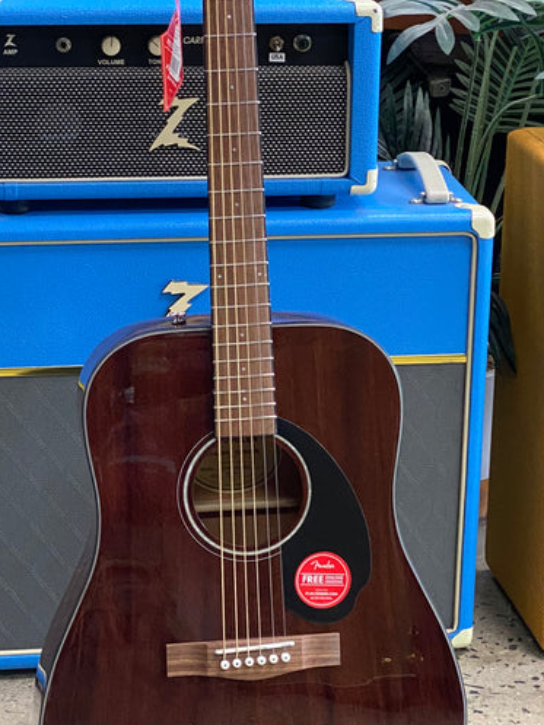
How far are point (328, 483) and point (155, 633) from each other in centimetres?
24

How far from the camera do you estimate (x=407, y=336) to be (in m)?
2.23

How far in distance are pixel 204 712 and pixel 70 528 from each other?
59 centimetres

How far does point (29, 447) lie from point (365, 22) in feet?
2.40

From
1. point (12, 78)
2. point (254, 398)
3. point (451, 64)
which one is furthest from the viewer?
point (451, 64)

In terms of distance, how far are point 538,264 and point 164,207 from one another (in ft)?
1.79

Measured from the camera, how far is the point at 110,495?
1645 millimetres

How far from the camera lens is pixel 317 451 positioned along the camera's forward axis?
1688mm

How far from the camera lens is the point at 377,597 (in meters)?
1.71

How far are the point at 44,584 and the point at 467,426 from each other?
2.10 feet

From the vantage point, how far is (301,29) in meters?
2.10

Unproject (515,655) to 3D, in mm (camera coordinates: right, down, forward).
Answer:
(364, 438, 2377)

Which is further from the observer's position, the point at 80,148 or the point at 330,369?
the point at 80,148

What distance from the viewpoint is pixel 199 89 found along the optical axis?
6.93 ft

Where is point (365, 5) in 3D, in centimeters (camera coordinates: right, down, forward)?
(12, -47, 210)

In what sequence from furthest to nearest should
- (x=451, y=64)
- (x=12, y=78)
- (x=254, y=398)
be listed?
(x=451, y=64)
(x=12, y=78)
(x=254, y=398)

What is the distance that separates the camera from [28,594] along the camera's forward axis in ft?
7.36

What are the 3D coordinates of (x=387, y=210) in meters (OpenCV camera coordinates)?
(0.16, -0.21, 2.19)

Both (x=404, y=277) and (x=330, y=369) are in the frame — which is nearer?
(x=330, y=369)

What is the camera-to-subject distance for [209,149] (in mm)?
1683

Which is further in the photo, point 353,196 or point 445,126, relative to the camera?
point 445,126

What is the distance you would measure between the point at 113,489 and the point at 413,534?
0.76 m

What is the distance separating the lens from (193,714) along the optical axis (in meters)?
1.69
